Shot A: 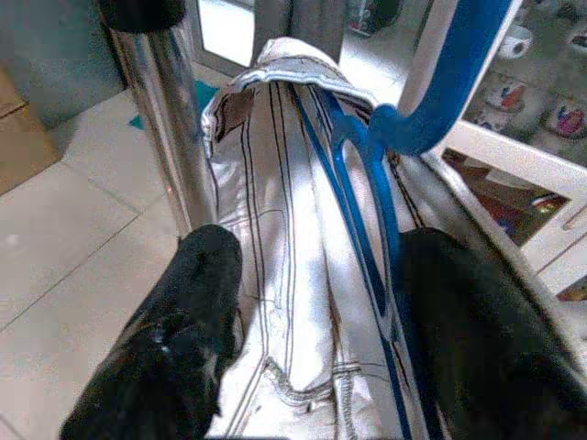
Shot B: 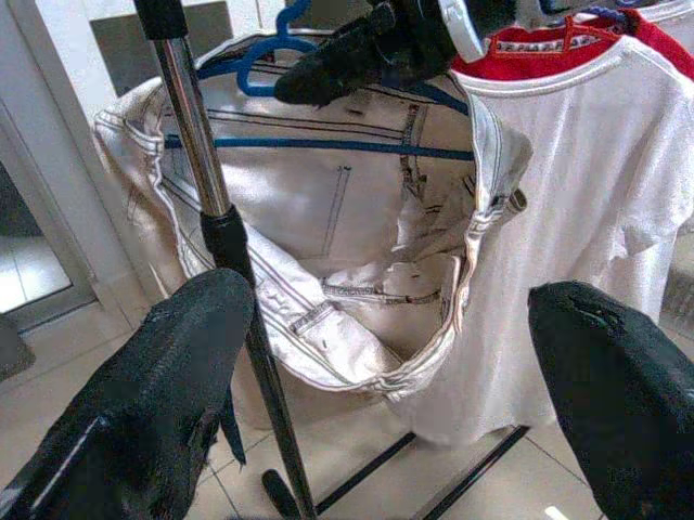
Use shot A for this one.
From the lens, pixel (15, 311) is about 0.87 meters away.
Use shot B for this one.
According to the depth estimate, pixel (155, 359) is 0.07 meters from the camera.
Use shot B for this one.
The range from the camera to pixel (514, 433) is 0.91 meters.
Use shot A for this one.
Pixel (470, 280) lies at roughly 0.07 meters from the camera.
